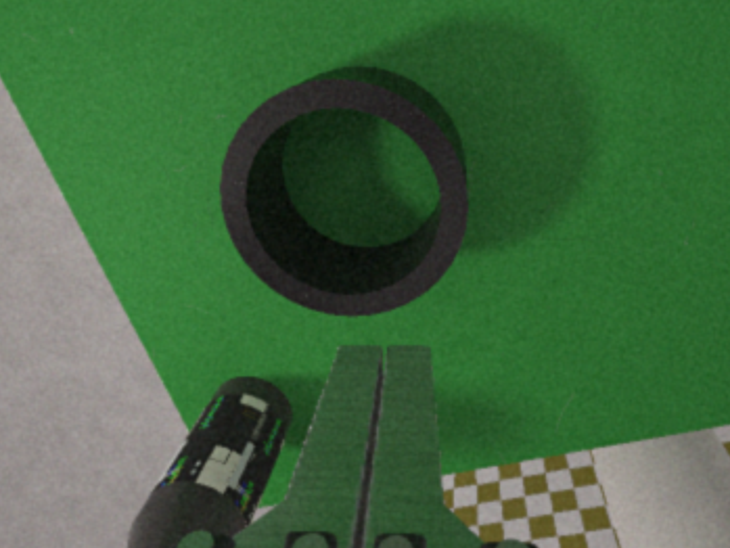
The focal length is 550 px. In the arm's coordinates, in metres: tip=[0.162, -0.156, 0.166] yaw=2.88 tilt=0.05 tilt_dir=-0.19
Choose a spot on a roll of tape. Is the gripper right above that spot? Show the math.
Roll of tape: at (308, 249)
Spot straight below the gripper: (423, 184)
Error right in the picture ≈ -0.051 m
Error up in the picture ≈ -0.025 m
Picture right, in the arm's axes = (cos(yaw), sin(yaw)) = (cos(2.88), sin(2.88)) = (-0.966, 0.259)
Picture up, in the arm's axes = (-sin(yaw), cos(yaw)) = (-0.259, -0.966)
Move = error right · picture right + error up · picture up = -0.051 · (-0.966, 0.259) + (-0.025) · (-0.259, -0.966) = (0.056, 0.011) m
New position = tip + move = (0.162, -0.156) + (0.056, 0.011) = (0.218, -0.145) m
Length of the move = √(0.056² + 0.011²) = 0.057 m
Lined up (within 0.02 m)? 0.057 ≥ 0.02, so no
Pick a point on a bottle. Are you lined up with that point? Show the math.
Bottle: at (206, 482)
Spot straight below the gripper: (423, 184)
Error right in the picture ≈ -0.089 m
Error up in the picture ≈ -0.112 m
Picture right, in the arm's axes = (cos(yaw), sin(yaw)) = (cos(2.88), sin(2.88)) = (-0.966, 0.259)
Picture up, in the arm's axes = (-sin(yaw), cos(yaw)) = (-0.259, -0.966)
Move = error right · picture right + error up · picture up = -0.089 · (-0.966, 0.259) + (-0.112) · (-0.259, -0.966) = (0.115, 0.085) m
New position = tip + move = (0.162, -0.156) + (0.115, 0.085) = (0.277, -0.071) m
Length of the move = √(0.115² + 0.085²) = 0.143 m
Lined up (within 0.02 m)? 0.143 ≥ 0.02, so no
